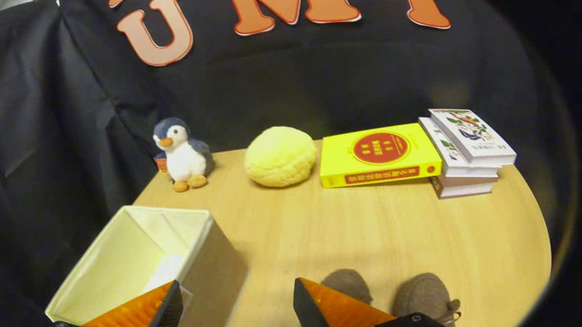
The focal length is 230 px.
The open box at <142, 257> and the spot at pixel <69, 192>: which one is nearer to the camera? I'd say the open box at <142, 257>.
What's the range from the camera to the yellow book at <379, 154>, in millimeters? The depth is 497 mm.
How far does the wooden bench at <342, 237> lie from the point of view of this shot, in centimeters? About 40 cm from the camera.
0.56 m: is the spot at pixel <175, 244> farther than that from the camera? nope
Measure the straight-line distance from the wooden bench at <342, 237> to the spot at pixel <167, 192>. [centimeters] Estimated: 50 cm.
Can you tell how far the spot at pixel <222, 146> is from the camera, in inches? It's 34 in away.
